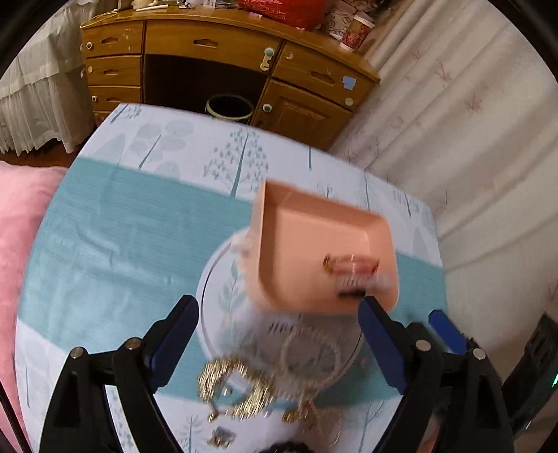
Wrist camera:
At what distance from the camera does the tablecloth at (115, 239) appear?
189 millimeters
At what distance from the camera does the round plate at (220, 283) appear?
213 millimeters
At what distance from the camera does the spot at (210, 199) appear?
250 millimeters
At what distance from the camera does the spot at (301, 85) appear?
666 millimeters
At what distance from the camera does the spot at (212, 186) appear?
258 millimeters
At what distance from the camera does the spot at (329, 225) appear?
290 millimeters
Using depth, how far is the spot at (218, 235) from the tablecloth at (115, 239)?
118 millimeters
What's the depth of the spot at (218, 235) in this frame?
235 millimeters
